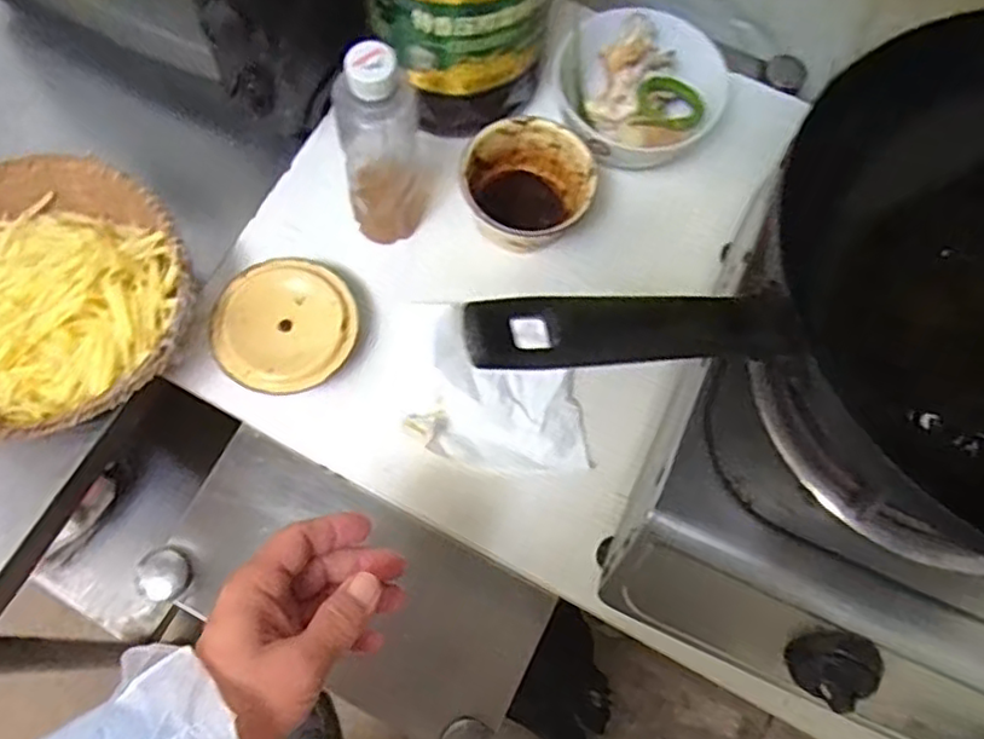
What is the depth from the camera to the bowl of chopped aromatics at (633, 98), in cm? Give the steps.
Edges: (558, 86), (729, 86)
True span parallel to the image plane ≈ 14.4 cm
Apparent span = 729 − 558 = 171 px
Focal length ≈ 740 px
Distance from the camera = focal length × true span / apparent span = 740 × 14.4 / 171 = 62.3 cm
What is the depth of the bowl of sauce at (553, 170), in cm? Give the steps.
Edges: (458, 183), (598, 183)
True span parallel to the image plane ≈ 11.6 cm
Apparent span = 598 − 458 = 140 px
Distance from the camera = focal length × true span / apparent span = 740 × 11.6 / 140 = 61.3 cm
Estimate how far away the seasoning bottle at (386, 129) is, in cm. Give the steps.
Edges: (364, 41), (399, 241)
True span parallel to the image plane ≈ 15.1 cm
Apparent span = √((399 − 364)² + (241 − 41)²) = 203 px
Distance from the camera = focal length × true span / apparent span = 740 × 15.1 / 203 = 55.0 cm
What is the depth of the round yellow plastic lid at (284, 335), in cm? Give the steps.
Edges: (209, 326), (359, 326)
True span parallel to the image plane ≈ 11.8 cm
Apparent span = 359 − 209 = 150 px
Distance from the camera = focal length × true span / apparent span = 740 × 11.8 / 150 = 58.2 cm
